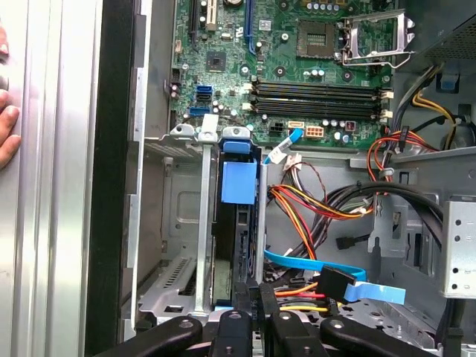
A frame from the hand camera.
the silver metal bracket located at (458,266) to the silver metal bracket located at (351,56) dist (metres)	0.24
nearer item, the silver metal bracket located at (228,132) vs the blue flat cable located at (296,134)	silver metal bracket
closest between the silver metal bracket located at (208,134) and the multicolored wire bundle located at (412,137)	silver metal bracket
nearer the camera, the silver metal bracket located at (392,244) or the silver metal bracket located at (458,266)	silver metal bracket located at (458,266)
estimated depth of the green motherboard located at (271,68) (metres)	0.33
